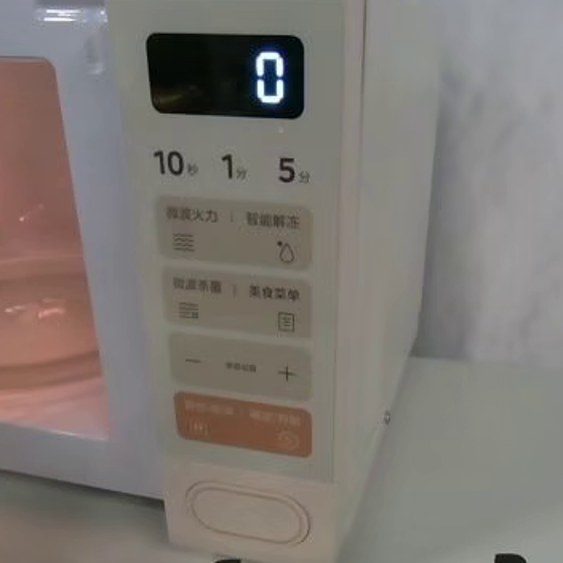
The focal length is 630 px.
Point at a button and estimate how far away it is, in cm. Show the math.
Position in the image: (247, 515)
Edge pixels: (187, 502), (309, 525)
Apparent span = sqrt((309 - 187)**2 + (525 - 502)**2) = 124 px
True span ~ 5.7 cm
Distance from the camera = focal length * true span / apparent span = 630 * 5.7 / 124 = 29.0 cm
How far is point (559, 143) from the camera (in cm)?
50.7
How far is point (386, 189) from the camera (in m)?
0.274
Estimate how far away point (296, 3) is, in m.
0.185
